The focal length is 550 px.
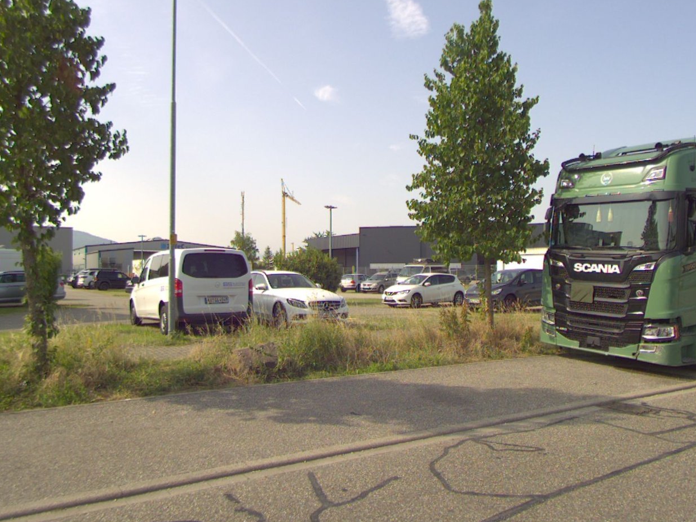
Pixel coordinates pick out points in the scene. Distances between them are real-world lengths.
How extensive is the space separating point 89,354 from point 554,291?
781 cm

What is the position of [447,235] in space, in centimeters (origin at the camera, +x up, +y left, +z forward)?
(44, -184, 1053)

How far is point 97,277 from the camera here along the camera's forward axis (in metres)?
46.3

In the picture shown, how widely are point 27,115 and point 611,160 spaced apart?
8849mm

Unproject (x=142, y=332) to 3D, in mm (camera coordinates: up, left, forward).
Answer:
(-1480, 4425, 11687)

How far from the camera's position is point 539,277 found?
415 inches

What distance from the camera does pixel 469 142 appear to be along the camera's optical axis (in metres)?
10.1

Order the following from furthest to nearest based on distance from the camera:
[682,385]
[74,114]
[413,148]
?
[413,148], [682,385], [74,114]

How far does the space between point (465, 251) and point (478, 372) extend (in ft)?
9.24

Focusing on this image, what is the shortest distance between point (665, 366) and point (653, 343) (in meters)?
0.84

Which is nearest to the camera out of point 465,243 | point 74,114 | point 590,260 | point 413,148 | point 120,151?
point 74,114

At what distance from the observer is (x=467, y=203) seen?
10.4 m

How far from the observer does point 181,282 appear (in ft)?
37.8

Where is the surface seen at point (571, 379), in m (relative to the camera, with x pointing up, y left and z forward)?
(-1.59, -3.09, 7.95)

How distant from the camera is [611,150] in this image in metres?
10.6

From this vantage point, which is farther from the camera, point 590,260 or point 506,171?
point 506,171

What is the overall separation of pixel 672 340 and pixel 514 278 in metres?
12.8

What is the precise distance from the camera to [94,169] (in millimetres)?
7111

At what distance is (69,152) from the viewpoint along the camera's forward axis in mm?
6375

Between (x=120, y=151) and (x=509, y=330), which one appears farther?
(x=509, y=330)

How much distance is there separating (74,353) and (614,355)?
897 cm

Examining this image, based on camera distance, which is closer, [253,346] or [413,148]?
[253,346]

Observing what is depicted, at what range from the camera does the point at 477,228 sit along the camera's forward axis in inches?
448
